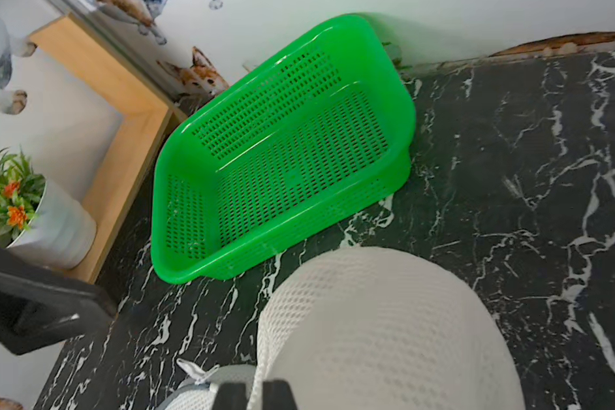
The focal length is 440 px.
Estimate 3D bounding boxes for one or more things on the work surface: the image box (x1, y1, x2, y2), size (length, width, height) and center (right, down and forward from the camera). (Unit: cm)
- green plastic basket: [151, 15, 415, 283]; [37.5, 26.6, 9.6]; [-4.0, -5.9, 60.9] cm

